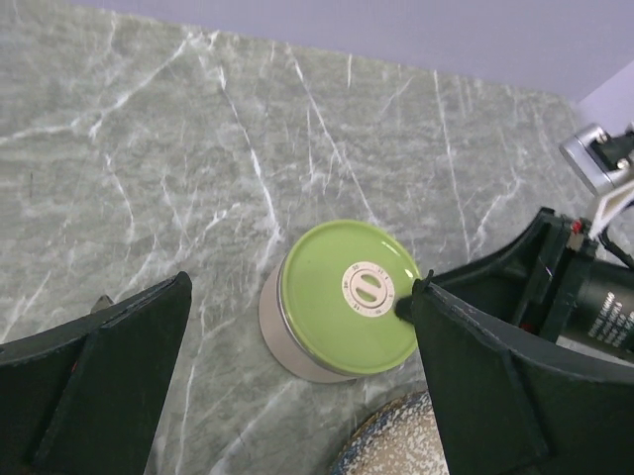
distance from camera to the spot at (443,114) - 55cm
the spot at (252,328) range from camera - 32cm
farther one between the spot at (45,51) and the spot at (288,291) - the spot at (45,51)
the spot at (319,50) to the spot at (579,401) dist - 52cm
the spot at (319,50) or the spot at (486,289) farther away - the spot at (319,50)
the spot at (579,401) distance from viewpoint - 6cm
